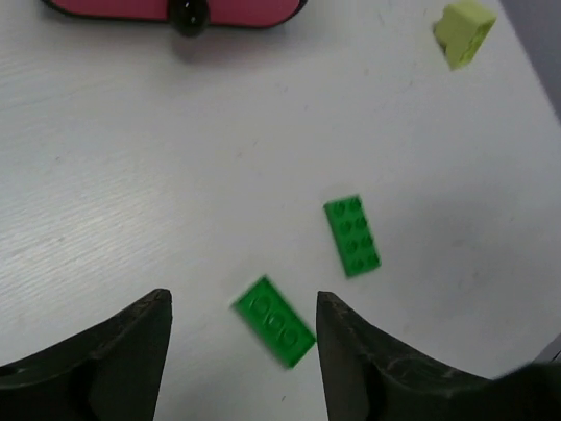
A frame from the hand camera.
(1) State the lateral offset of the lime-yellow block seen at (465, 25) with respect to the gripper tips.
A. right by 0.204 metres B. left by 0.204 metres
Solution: A
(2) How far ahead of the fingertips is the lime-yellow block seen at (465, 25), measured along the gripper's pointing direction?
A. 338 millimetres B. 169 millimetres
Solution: A
